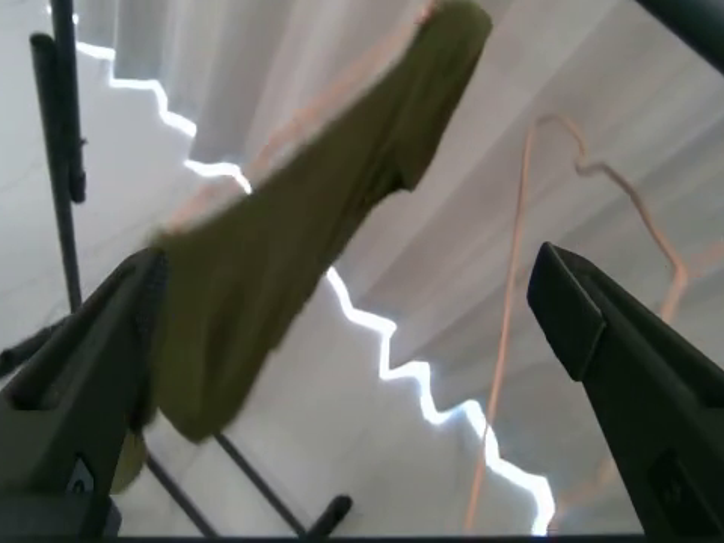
The point at (186,94) sits 4.5 feet from the camera.
Comparing the point at (543,472) with the point at (489,141), the object at greater depth is the point at (543,472).
Checking the point at (371,500) against the point at (157,133), the one with less depth is the point at (371,500).
Relative to the camera, the point at (536,391) sits at a depth of 3.8 feet.
The segment joining the point at (536,391) and the point at (371,500) has a length of 1.5 feet.
